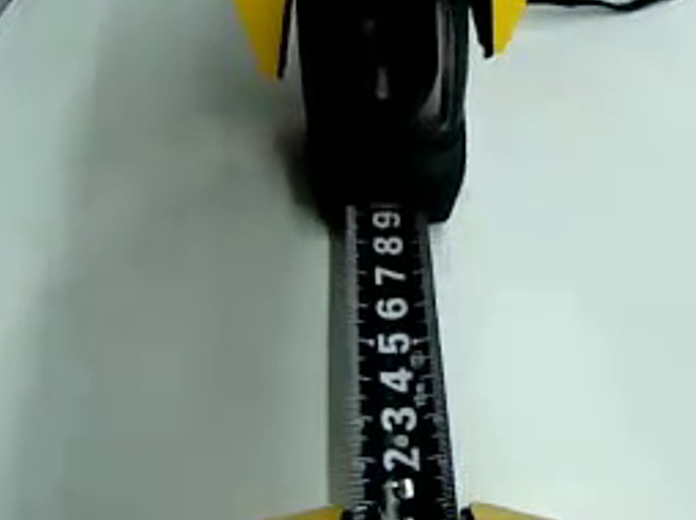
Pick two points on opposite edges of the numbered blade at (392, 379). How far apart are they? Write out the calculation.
Physical size: about 2.2 cm
Endpoints: (353, 380), (443, 379)
Size in the image = sqrt((443 - 353)^2 + (380 - 379)^2) = 90 px
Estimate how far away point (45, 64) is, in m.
0.23
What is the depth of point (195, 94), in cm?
21.5
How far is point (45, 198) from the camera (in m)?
0.18
